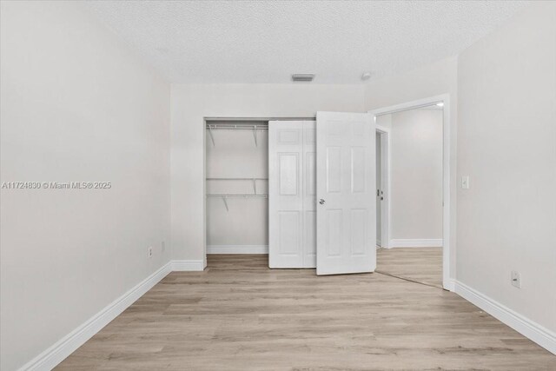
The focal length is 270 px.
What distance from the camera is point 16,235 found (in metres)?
1.51

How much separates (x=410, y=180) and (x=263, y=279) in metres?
3.30

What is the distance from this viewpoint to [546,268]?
1.94 meters

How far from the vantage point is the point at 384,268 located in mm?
3709

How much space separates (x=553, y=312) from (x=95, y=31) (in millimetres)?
4081

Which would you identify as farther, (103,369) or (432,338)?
(432,338)

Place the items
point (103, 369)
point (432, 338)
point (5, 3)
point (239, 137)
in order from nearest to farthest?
point (5, 3)
point (103, 369)
point (432, 338)
point (239, 137)

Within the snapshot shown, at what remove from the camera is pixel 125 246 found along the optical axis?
2568 mm

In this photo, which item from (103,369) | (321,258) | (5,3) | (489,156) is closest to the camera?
(5,3)

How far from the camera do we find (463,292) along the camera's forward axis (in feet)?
9.14

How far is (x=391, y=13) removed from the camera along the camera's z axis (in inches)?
85.6

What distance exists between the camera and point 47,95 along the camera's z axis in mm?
1690

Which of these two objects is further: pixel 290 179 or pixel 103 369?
pixel 290 179

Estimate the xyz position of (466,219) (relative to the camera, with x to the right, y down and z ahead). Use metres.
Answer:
(1.96, 0.35, 2.77)

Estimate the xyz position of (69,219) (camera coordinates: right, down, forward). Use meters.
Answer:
(-1.48, 0.24, 1.88)

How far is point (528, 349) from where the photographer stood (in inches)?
75.0

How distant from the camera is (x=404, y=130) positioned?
192 inches

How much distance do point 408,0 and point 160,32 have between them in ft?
6.95

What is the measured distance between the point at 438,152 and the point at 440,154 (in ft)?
0.14

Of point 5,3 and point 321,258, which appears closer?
point 5,3

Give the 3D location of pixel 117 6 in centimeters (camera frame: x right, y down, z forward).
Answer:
(-126, -141, 209)

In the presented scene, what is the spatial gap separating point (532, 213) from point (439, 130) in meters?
3.31

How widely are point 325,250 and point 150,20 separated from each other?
3071 mm
